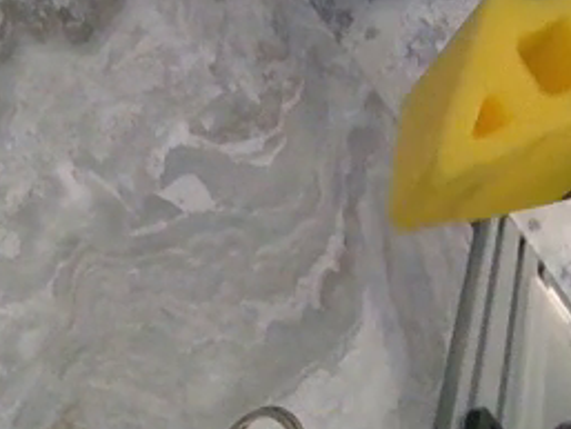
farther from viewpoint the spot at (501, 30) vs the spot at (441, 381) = spot at (441, 381)
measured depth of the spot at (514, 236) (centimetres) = 70.7
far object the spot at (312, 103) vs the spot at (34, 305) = spot at (312, 103)
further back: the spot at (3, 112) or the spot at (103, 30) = spot at (103, 30)
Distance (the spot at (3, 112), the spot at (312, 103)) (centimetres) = 23.2
